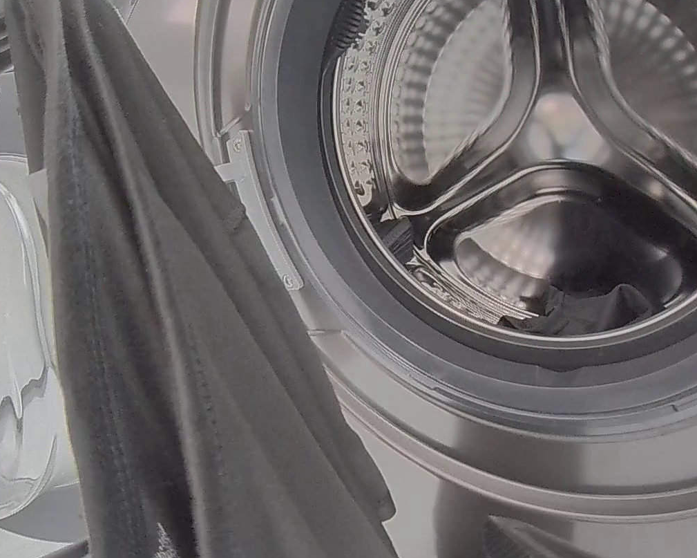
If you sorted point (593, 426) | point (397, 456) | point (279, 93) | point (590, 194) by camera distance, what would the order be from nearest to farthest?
1. point (593, 426)
2. point (279, 93)
3. point (397, 456)
4. point (590, 194)

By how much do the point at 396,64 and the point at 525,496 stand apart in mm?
511

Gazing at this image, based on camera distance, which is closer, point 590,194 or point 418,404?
point 418,404

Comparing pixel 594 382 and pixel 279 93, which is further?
pixel 279 93

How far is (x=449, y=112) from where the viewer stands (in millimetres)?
449

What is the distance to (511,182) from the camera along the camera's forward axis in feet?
1.400

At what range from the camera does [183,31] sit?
252mm

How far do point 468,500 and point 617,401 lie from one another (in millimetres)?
138

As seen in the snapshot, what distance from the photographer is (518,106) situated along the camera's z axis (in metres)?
0.380

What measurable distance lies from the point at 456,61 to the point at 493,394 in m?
0.406

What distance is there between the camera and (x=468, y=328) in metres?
0.271

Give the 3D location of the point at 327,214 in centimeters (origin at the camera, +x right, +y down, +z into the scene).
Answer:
(-1.6, -5.0, 27.5)

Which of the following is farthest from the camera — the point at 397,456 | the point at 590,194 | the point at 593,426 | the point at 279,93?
the point at 590,194

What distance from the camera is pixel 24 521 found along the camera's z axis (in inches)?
8.25

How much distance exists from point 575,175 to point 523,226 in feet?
0.298

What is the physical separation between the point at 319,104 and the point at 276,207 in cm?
8.5

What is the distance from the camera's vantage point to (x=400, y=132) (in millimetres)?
505

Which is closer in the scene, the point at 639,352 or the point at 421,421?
the point at 639,352

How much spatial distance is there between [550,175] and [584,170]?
40 mm

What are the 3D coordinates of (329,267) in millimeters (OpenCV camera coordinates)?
(-14, -8, 257)

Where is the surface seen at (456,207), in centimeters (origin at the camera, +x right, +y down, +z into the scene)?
(14.6, -9.9, 48.6)

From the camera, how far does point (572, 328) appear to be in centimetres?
25.2

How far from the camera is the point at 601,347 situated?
0.212m
